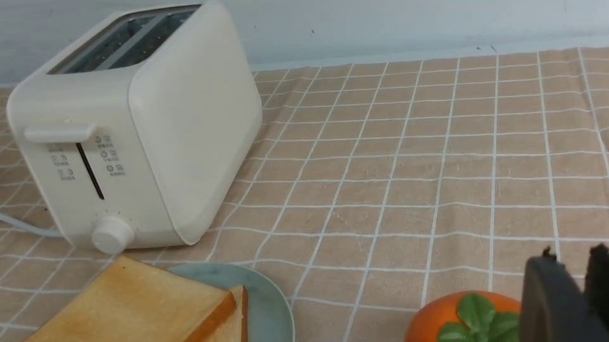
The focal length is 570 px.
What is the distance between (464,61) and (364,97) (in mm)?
145

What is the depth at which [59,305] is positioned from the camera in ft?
1.66

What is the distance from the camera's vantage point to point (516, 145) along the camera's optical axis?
549mm

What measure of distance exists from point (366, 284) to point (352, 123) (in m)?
0.26

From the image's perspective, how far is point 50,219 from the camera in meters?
0.62

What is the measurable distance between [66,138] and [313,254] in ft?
0.69

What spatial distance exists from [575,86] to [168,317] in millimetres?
486

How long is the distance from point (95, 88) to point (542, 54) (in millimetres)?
525

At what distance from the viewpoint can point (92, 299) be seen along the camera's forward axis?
0.43m

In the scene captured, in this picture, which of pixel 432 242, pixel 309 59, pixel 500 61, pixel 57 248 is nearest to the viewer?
pixel 432 242

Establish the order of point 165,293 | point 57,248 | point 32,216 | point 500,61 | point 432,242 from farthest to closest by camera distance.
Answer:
1. point 500,61
2. point 32,216
3. point 57,248
4. point 432,242
5. point 165,293

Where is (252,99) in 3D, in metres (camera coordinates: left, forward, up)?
(0.056, 0.626, 0.078)

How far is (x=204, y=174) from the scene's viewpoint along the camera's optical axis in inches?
20.13

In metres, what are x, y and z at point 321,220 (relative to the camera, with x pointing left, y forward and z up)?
(-0.016, 0.521, -0.045)

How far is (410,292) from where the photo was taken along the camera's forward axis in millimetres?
426

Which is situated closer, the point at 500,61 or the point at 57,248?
the point at 57,248

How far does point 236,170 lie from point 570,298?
0.51 meters

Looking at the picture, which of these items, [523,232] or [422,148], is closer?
[523,232]

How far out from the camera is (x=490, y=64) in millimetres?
702

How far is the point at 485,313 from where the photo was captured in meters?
0.32

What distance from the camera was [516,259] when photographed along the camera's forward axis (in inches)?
16.81

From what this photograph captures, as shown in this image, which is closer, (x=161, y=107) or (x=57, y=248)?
(x=161, y=107)

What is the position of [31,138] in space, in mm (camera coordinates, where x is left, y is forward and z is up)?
(205, 451, 25)
